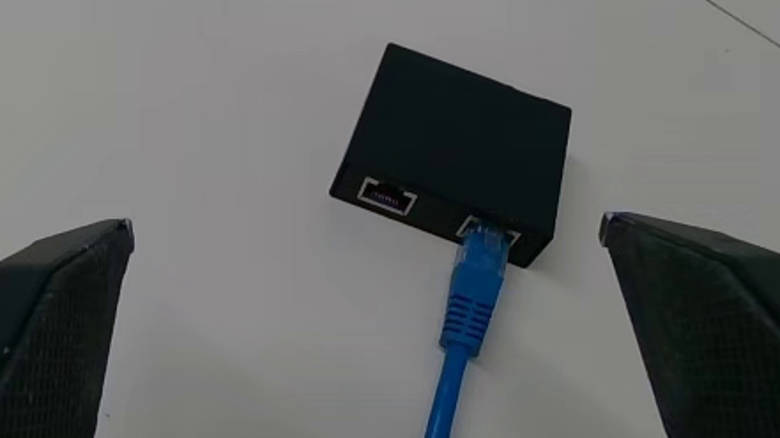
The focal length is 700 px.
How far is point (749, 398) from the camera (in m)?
0.070
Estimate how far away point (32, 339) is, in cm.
6.7
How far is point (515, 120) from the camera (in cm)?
18.8
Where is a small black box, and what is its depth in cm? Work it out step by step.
Position in the image: (451, 149)
Edge pixels: (359, 118), (558, 192)
Size in the image = sqrt((558 - 359)**2 + (192 - 118)**2) = 212 px
Physical size ~ 5.4 cm
Distance from the camera = focal length * physical size / size in the image = 700 * 5.4 / 212 = 17.8 cm
